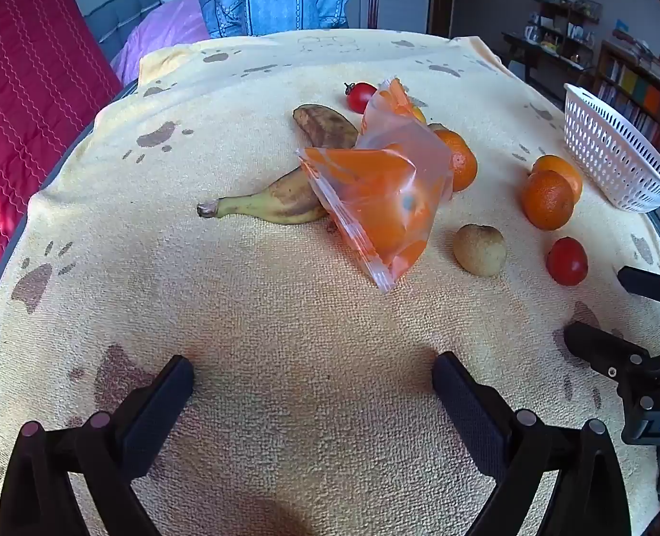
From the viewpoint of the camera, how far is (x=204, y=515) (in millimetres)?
69

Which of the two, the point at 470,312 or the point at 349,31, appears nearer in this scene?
the point at 470,312

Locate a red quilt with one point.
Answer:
[5, 125]

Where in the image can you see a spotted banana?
(268,203)

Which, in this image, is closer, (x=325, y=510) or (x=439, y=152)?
(x=325, y=510)

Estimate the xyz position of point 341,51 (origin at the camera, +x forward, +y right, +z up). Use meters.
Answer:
(0.342, 0.022, 0.312)

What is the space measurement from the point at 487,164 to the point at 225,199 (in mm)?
189

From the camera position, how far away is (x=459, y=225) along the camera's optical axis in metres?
0.155

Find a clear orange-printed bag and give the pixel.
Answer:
(387, 196)

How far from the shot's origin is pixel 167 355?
10.5 centimetres

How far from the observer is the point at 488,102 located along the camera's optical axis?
10.57 inches

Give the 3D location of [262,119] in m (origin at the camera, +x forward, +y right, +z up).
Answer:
(0.217, -0.054, 0.123)

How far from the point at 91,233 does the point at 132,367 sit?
0.110 m

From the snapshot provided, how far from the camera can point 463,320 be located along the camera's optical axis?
120 mm

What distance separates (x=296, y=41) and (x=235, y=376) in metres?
0.500

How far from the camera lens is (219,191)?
168 mm

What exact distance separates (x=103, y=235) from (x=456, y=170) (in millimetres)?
219

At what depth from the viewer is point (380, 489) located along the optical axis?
80mm

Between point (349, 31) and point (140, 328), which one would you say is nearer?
point (140, 328)

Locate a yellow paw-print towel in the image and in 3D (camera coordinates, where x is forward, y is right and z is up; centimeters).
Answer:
(268, 311), at (12.1, -2.6, -1.8)

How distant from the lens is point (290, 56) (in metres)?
0.330
